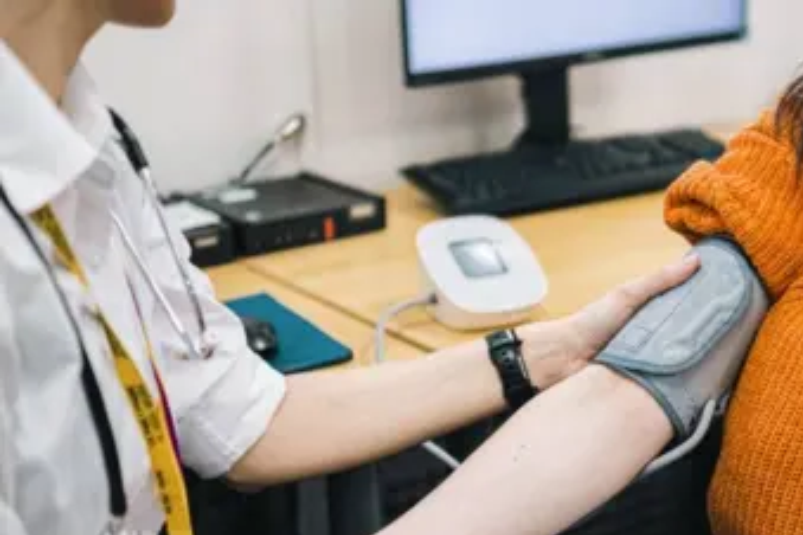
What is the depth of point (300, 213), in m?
1.98
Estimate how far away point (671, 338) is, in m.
1.37
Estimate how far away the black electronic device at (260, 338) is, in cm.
156.6
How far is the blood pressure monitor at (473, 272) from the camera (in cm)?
168.5
